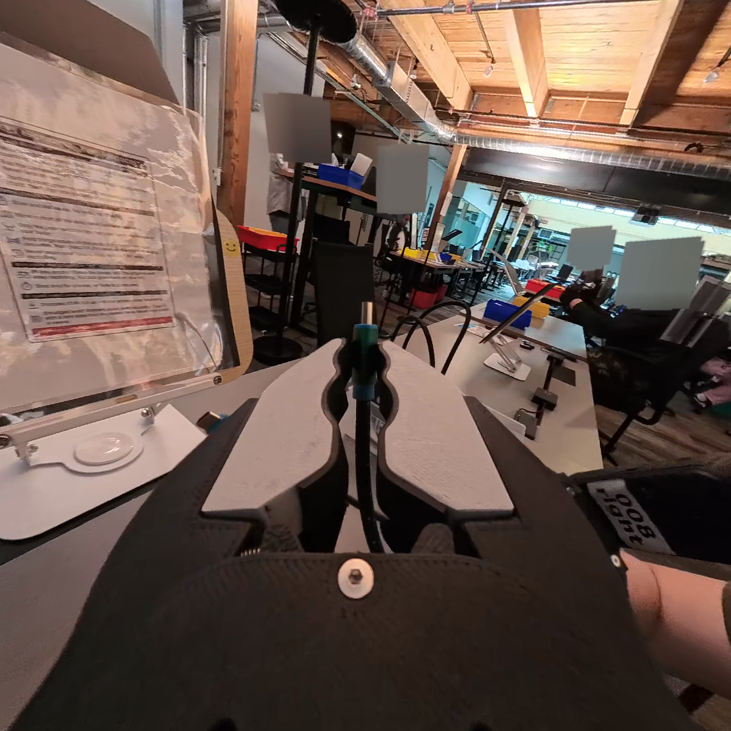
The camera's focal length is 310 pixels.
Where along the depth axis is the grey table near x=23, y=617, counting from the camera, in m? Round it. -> 0.26 m
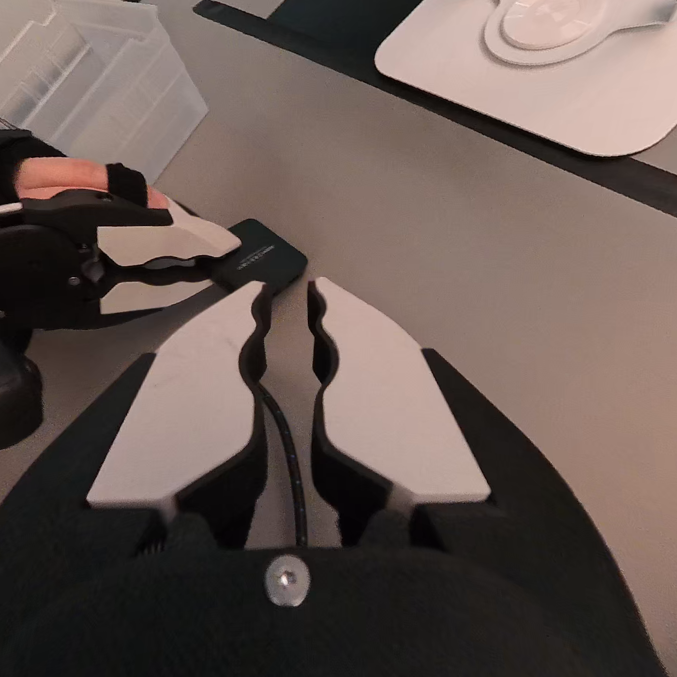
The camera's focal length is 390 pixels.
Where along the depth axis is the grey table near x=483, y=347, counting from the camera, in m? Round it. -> 0.24 m
